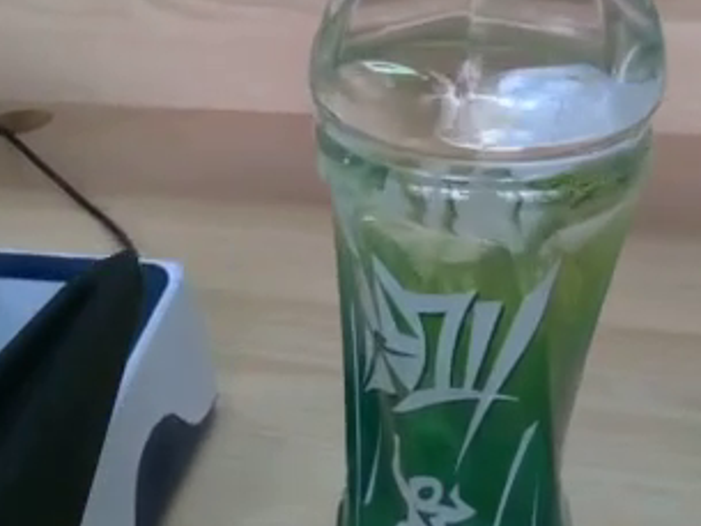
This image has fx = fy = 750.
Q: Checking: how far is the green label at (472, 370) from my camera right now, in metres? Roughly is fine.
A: 0.15 metres.
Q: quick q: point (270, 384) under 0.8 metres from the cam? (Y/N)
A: Y.
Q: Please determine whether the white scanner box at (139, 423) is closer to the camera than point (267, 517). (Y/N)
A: Y.
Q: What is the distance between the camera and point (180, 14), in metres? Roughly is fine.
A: 0.54 metres.
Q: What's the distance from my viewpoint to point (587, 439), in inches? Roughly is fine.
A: 11 inches.
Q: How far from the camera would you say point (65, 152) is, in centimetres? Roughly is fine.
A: 53 centimetres.
